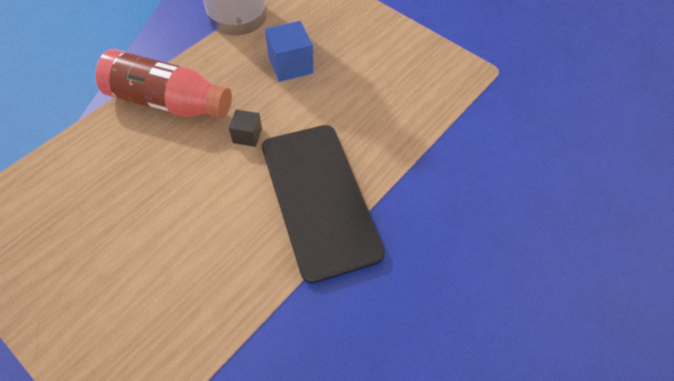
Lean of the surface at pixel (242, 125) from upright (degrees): 90
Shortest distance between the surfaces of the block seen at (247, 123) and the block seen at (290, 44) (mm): 65
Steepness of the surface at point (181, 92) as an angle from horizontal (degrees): 44
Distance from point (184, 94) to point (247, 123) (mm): 65
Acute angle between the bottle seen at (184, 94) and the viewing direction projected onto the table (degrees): 75
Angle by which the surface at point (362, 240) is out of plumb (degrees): 90
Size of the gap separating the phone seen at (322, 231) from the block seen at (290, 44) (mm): 76
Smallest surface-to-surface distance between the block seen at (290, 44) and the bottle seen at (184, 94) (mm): 57
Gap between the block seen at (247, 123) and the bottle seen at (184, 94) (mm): 13
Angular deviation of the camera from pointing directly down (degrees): 31
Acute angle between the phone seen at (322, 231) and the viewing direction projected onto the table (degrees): 21
